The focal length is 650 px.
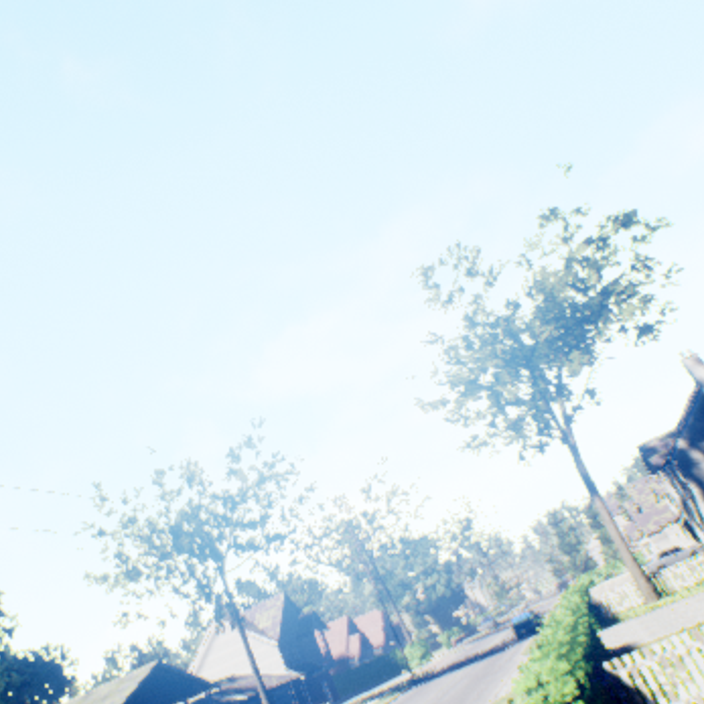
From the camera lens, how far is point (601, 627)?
1311 inches

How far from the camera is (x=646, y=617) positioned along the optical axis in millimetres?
30854

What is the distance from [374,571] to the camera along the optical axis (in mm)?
75927

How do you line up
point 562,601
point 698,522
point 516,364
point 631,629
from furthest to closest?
point 698,522, point 516,364, point 562,601, point 631,629

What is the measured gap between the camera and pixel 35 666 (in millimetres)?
72941

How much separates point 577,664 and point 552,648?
157 inches

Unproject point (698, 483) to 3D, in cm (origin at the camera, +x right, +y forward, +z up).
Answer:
(2160, 4430, -855)

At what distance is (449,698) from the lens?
29.6 metres

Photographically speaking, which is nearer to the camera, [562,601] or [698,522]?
[562,601]

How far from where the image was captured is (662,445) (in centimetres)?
5162

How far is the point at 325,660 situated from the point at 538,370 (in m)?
41.3

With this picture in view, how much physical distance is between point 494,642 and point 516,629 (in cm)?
1148

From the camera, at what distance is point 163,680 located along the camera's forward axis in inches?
1346

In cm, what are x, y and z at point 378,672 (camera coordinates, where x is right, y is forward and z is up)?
(225, 6756, -3370)

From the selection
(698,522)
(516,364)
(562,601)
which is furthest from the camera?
(698,522)

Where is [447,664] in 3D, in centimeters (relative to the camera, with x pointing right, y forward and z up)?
(723, 5269, -2527)

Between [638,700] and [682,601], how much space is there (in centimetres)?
2140

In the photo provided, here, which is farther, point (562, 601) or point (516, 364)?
point (516, 364)

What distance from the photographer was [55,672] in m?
73.8

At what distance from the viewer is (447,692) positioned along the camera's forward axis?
32227 millimetres

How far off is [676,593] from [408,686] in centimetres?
1861

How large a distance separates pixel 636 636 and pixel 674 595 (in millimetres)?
11217

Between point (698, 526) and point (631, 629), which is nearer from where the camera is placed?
point (631, 629)
